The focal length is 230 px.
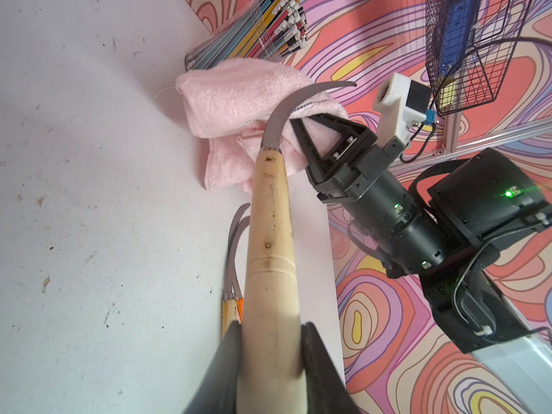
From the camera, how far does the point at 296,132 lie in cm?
24.0

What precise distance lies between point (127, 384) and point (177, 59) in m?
0.403

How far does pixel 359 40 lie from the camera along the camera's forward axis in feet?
1.724

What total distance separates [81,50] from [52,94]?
0.211ft

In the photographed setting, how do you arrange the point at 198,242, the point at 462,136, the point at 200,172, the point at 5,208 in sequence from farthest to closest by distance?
1. the point at 462,136
2. the point at 200,172
3. the point at 198,242
4. the point at 5,208

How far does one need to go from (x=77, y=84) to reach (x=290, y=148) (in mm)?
225

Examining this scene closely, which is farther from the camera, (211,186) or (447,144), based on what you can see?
(447,144)

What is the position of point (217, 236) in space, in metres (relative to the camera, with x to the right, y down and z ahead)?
(-0.092, 0.042, 0.359)

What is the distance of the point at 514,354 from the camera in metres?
0.232

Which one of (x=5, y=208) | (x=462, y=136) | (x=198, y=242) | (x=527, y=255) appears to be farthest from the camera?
(x=462, y=136)

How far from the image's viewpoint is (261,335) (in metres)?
0.074

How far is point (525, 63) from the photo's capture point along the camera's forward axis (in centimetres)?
58.1

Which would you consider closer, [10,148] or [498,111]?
[10,148]

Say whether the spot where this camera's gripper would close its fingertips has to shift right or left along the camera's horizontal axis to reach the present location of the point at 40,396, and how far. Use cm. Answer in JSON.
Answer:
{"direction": "left", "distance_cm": 16.9}

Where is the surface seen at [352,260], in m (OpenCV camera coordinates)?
(0.284, 0.185, 0.877)

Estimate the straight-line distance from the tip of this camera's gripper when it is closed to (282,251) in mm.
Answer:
32

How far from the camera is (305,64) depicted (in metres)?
0.567

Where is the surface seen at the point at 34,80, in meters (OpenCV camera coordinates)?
(-0.214, -0.105, 0.195)

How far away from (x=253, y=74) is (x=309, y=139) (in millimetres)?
82

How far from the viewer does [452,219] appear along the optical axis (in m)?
0.224

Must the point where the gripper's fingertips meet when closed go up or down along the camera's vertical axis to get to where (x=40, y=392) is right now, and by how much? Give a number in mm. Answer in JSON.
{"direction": "down", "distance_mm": 79}

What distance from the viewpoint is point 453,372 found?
0.639 m

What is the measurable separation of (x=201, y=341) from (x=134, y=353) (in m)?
0.087

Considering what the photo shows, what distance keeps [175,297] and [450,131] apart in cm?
86.5

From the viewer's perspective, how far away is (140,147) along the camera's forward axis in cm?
27.2

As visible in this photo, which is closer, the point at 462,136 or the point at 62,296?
the point at 62,296

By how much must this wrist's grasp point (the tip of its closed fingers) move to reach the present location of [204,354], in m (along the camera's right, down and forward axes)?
(-0.089, 0.127, 0.199)
